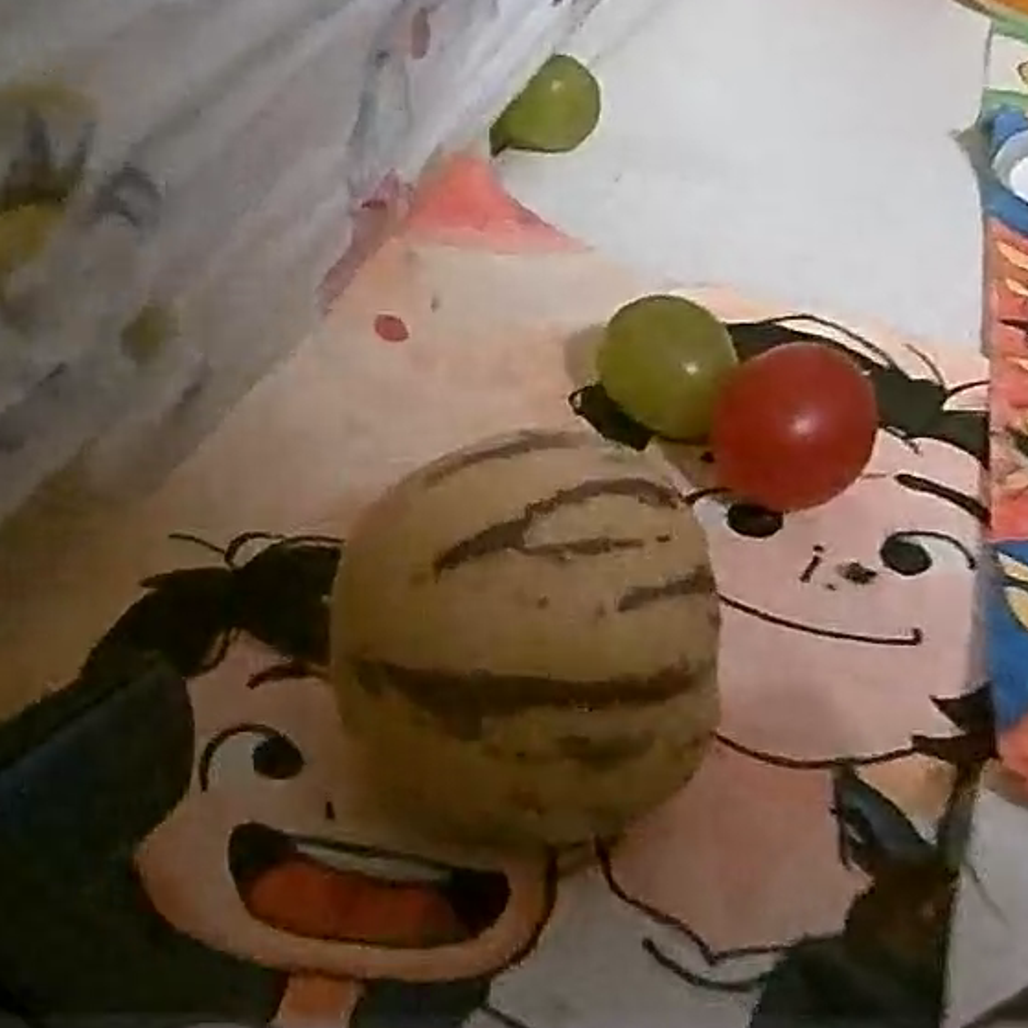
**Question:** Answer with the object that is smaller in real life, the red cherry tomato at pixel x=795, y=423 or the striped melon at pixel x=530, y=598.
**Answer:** red cherry tomato

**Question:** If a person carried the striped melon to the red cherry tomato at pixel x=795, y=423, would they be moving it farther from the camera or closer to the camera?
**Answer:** farther

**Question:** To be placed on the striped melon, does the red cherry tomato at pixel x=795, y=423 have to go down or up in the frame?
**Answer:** down

